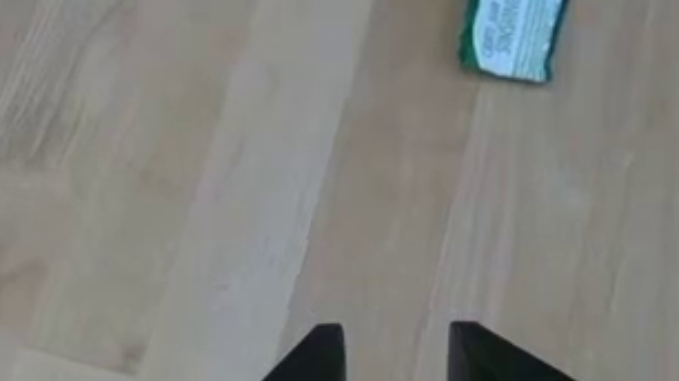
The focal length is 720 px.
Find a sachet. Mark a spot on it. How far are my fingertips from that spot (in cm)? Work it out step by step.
Where the fingertips would meet: at (389, 346), depth ≈ 11.0 cm
Sachet: at (518, 18), depth ≈ 27.0 cm
Ahead = object depth - fingertip depth = 27.0 - 11.0 = 16.0 cm
Right of the fingertips ≈ 6.3 cm
Down from the fingertips ≈ -9.5 cm
Straight-line distance = sqrt(ahead^2 + right^2 + down^2) = sqrt(16.0^2 + 6.3^2 + (-9.5)^2) = 19.6 cm
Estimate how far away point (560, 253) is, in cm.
24.3
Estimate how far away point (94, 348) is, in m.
0.255
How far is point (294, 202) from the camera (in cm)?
26.1
